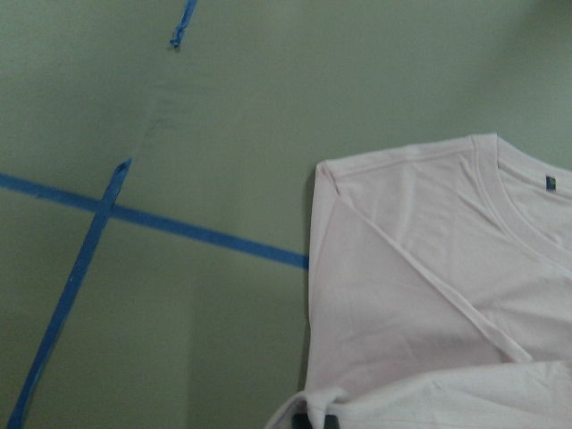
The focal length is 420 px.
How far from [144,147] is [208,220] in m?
0.078

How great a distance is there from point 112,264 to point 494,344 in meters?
0.281

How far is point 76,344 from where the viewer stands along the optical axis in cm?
27.6

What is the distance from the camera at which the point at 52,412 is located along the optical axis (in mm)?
262

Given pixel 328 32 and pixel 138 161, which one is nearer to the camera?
pixel 138 161

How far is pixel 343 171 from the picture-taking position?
333 mm

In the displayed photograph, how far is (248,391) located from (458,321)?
6.25 inches

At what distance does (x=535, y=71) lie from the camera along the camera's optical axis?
38.5 centimetres

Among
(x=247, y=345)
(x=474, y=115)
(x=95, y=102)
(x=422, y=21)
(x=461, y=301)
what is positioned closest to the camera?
(x=247, y=345)

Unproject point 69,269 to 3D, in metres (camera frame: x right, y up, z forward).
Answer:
(-0.152, -0.037, 0.290)

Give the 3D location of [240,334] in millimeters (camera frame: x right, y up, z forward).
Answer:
(-31, -81, 288)

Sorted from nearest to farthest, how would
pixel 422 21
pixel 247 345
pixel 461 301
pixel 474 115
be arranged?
pixel 247 345 → pixel 461 301 → pixel 474 115 → pixel 422 21

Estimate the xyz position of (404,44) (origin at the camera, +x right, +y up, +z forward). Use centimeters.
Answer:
(10.8, 15.8, 38.0)

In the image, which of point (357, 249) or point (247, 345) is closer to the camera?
point (247, 345)

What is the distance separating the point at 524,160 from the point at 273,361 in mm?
266

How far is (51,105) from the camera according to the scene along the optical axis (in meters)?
0.328

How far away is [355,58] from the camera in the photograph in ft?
1.214

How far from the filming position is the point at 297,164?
33.3 cm

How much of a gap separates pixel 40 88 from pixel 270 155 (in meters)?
0.192

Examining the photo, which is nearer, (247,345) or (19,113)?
(247,345)

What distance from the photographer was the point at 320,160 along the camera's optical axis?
336mm

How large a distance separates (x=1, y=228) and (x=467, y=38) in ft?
1.388

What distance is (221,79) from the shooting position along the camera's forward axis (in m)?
0.350
